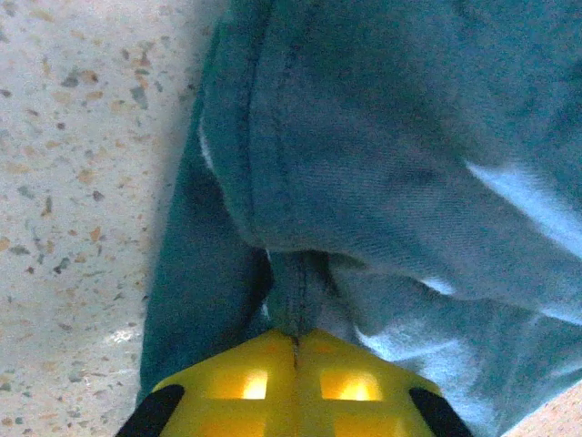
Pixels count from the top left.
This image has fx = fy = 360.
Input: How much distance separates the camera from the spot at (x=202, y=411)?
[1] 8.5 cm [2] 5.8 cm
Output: [2] 5.8 cm
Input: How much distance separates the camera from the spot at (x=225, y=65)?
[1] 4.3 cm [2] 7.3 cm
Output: [2] 7.3 cm
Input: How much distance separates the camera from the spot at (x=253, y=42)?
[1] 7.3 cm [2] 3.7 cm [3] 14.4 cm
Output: [1] 7.3 cm
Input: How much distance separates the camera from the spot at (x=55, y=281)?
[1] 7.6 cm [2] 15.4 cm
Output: [1] 7.6 cm
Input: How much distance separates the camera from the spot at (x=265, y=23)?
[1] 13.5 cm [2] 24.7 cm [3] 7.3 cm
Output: [3] 7.3 cm
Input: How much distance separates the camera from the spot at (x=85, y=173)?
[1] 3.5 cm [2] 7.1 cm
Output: [2] 7.1 cm
